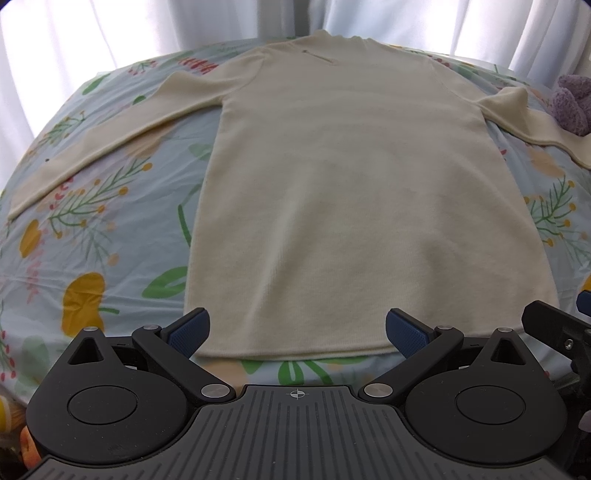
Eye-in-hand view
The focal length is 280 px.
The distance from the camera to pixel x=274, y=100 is 330 mm.
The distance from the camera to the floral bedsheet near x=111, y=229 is 248 mm.
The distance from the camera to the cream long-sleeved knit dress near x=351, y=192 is 254 mm.
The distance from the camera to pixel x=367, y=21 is 455 mm.
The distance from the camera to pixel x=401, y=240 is 224 mm.
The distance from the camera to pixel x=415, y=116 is 314 mm.
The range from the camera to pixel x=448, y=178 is 260 mm.
